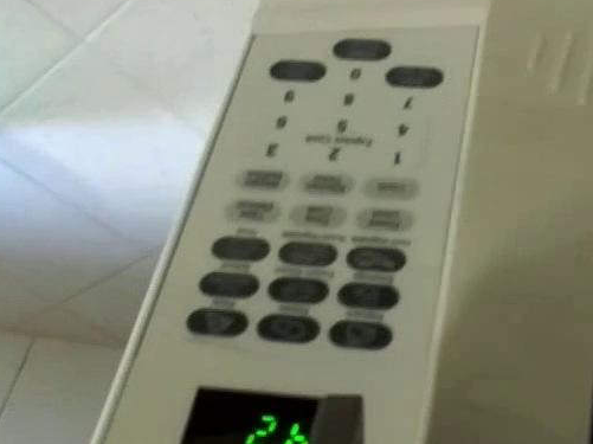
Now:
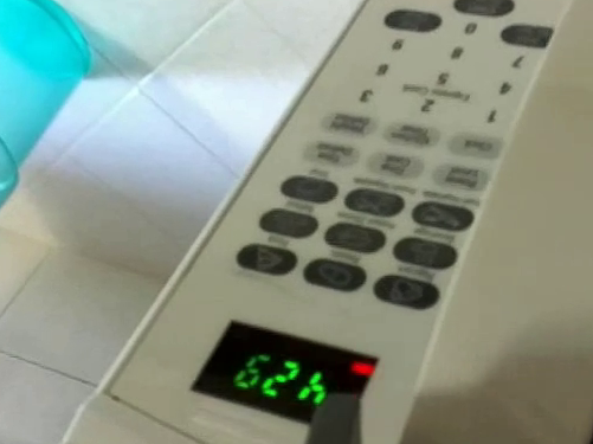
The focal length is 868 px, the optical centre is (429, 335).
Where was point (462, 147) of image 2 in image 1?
[377, 191]
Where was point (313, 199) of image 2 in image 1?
[247, 258]
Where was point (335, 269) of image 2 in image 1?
[288, 323]
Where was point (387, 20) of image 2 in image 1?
[273, 72]
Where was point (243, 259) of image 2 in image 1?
[193, 325]
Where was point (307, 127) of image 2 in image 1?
[221, 187]
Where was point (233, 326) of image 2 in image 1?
[202, 392]
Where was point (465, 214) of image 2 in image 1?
[398, 255]
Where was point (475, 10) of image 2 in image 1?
[355, 55]
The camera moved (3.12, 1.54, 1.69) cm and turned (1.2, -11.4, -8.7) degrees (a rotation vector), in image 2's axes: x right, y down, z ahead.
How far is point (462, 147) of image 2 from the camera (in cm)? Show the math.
In image 1: (377, 191)
Lens distortion: small
Corrected for the turn = (377, 191) rotated by (-1.2, 11.4, 8.7) degrees = (571, 215)
Parallax in x = 571 - 462 = 109 px
Pixels from centre = 571 - 429 = 142 px
Depth = (focal length * move right - pixels from centre * move ahead) / parallax = (868 * 3.12 - 142 * 1.69) / 109 = (2708.16 - 239.98) / 109 = 2468.18 / 109 = 22.6 cm
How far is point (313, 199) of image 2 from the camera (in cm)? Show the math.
In image 1: (247, 258)
Lens distortion: small
Corrected for the turn = (247, 258) rotated by (-1.2, 11.4, 8.7) degrees = (434, 265)
Parallax in x = 434 - 313 = 121 px
Pixels from centre = 434 - 429 = 5 px
Depth = (focal length * move right - pixels from centre * move ahead) / parallax = (868 * 3.12 - 5 * 1.69) / 121 = (2708.16 - 8.45) / 121 = 2699.71 / 121 = 22.3 cm
